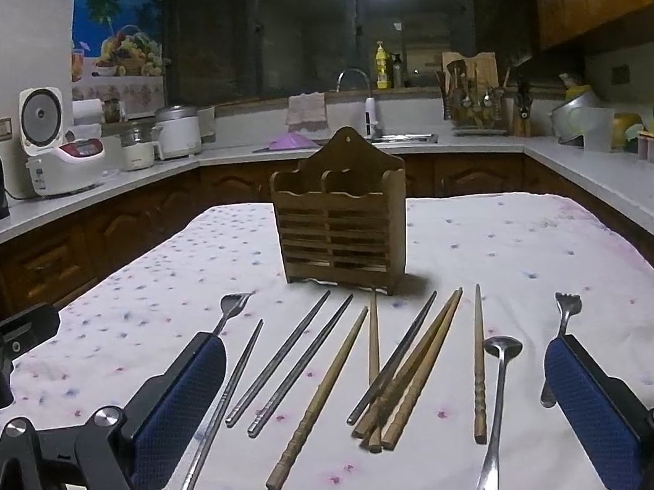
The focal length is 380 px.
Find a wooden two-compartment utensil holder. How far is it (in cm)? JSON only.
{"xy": [340, 206], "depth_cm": 41.9}
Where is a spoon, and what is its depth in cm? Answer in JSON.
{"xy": [505, 348], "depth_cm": 31.2}
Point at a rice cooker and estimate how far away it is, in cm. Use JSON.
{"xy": [175, 131], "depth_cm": 173.7}
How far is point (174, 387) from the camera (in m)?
0.073
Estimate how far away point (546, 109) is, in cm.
181.1
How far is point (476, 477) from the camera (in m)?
0.188
